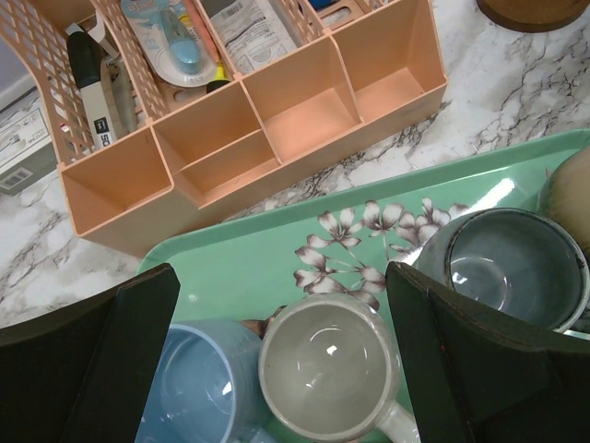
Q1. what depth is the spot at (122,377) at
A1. 10 cm.

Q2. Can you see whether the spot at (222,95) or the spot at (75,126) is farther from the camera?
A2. The spot at (75,126).

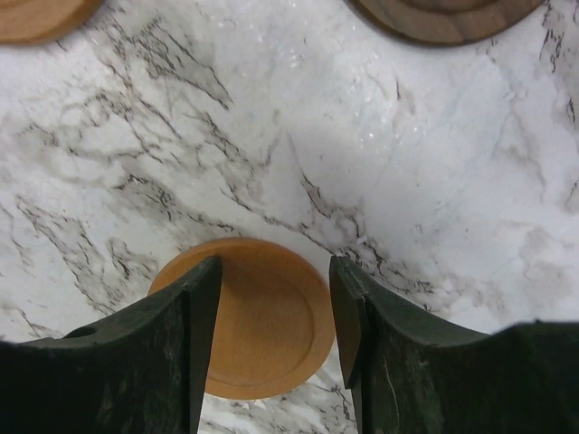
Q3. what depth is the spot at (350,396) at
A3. 11 cm.

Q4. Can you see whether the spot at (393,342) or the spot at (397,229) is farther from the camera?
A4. The spot at (397,229).

